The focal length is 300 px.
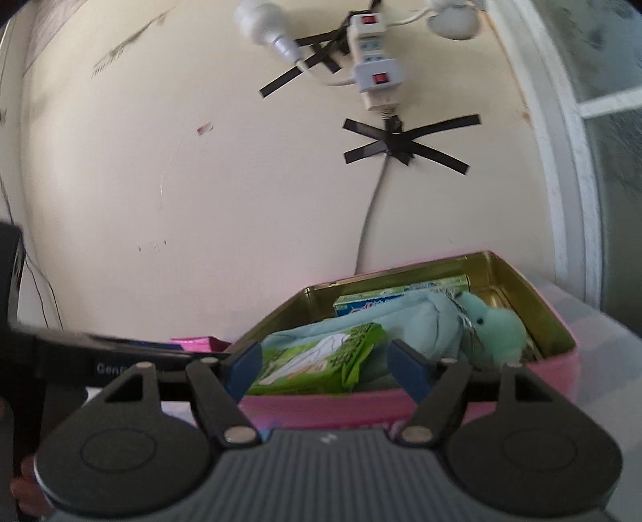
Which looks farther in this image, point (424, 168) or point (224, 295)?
point (224, 295)

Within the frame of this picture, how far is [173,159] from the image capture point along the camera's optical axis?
1.511ft

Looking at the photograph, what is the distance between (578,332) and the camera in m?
0.22

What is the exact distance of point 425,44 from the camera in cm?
33.9

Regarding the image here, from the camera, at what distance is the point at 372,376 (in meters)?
0.19

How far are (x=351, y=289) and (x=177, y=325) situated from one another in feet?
1.23

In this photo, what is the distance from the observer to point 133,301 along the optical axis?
0.56 m

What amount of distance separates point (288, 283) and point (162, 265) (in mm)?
266

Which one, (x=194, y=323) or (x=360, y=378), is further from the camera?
(x=194, y=323)

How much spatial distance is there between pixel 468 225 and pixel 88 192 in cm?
79.6

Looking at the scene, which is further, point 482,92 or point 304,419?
point 482,92

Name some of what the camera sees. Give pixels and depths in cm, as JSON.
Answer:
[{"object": "small teal plush charm", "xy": [498, 329], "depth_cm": 20.5}]

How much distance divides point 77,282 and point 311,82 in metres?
0.75

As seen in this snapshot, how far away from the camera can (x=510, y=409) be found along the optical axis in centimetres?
5.8

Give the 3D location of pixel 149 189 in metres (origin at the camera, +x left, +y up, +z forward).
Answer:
(0.349, 0.173, 0.484)

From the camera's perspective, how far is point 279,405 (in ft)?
0.58

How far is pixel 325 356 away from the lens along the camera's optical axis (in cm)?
21.3

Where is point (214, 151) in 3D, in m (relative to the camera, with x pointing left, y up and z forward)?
(0.194, 0.216, 0.447)
